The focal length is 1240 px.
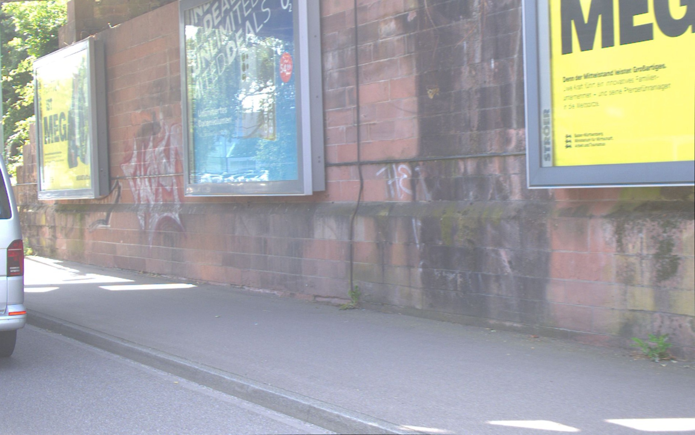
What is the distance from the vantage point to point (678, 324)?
9.51m

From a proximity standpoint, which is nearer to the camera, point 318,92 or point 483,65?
point 483,65

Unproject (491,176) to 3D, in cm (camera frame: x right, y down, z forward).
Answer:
(138, -34, 1172)

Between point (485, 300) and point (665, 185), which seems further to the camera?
point (485, 300)

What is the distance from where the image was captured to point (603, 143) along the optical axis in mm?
9910

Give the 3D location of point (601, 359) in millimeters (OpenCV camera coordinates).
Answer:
(2045, 1158, 9899)

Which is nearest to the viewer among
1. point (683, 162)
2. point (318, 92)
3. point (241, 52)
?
point (683, 162)

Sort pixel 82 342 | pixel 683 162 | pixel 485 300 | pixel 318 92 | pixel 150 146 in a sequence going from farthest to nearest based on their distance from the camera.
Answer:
1. pixel 150 146
2. pixel 318 92
3. pixel 82 342
4. pixel 485 300
5. pixel 683 162

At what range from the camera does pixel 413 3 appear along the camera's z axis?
12.7 m

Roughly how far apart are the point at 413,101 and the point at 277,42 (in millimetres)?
2947

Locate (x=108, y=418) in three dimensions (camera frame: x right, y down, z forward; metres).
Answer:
(-1.61, 1.39, 8.43)

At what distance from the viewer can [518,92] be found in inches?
424

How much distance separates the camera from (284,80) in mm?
14718

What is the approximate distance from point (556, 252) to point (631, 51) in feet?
6.60

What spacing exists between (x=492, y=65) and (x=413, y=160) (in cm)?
164

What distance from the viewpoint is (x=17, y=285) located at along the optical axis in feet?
33.8

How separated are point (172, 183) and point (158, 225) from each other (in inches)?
58.6

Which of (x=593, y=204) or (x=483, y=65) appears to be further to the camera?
(x=483, y=65)

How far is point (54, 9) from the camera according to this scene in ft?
83.2

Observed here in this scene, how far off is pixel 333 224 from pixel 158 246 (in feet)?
19.2

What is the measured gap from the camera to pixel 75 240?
76.7 feet

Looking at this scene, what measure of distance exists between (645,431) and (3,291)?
220 inches

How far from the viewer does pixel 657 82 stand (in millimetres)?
9336
